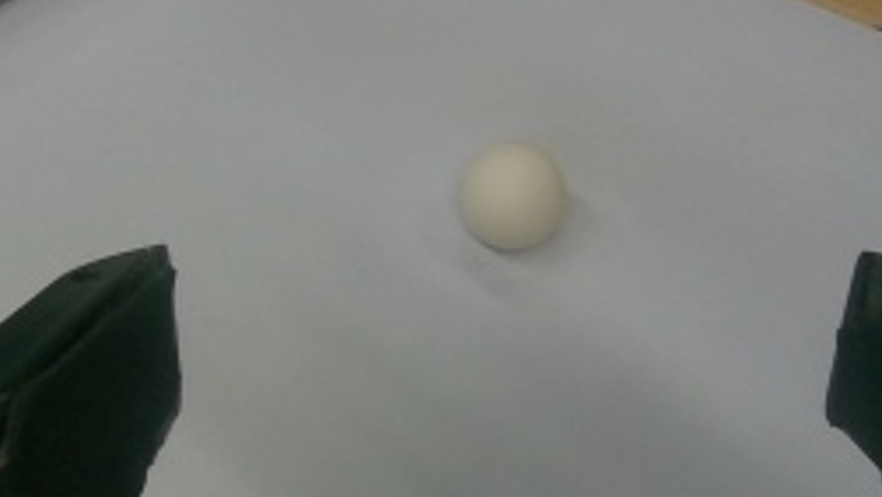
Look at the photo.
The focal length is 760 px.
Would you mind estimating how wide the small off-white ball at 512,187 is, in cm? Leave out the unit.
3.7
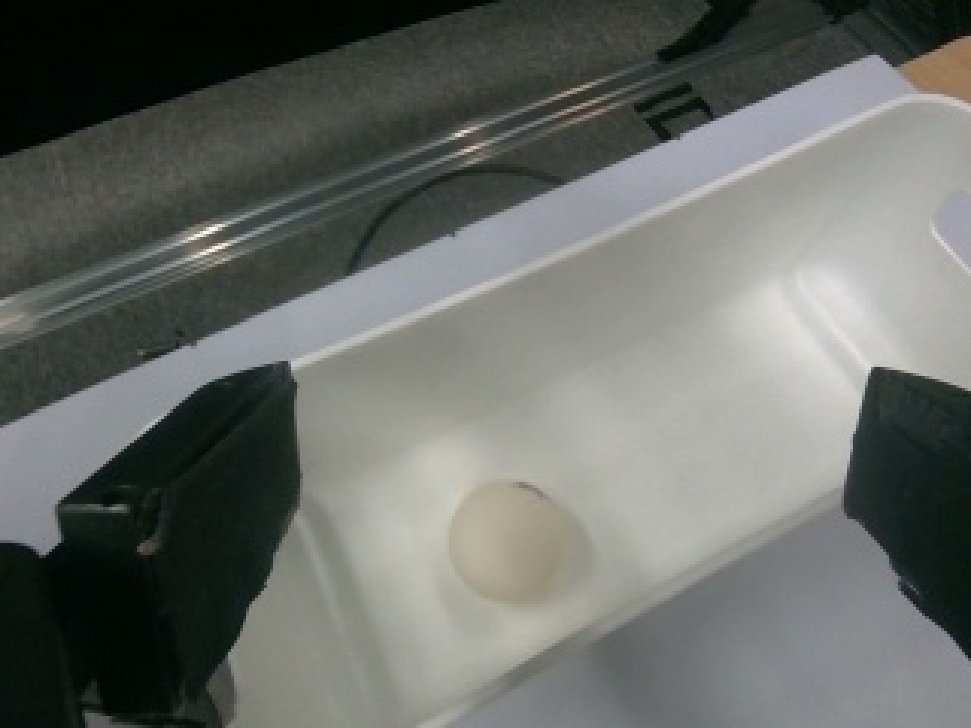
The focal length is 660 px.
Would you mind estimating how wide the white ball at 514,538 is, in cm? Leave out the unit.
4.5
